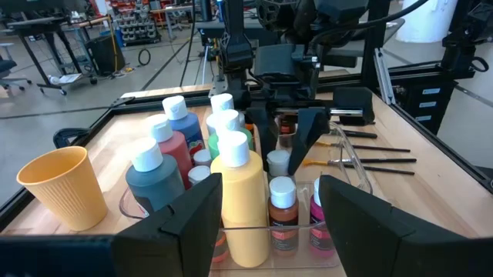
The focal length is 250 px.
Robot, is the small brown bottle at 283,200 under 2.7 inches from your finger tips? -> No.
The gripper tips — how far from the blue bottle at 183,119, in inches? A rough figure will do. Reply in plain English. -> Approximately 9 inches.
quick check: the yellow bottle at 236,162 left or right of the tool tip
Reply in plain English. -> I'm going with left.
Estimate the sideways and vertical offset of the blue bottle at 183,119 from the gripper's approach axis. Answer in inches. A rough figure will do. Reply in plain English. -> It's 4 inches to the left and 1 inch down.
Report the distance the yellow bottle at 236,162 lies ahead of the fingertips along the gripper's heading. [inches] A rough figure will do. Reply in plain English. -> 4 inches or so.
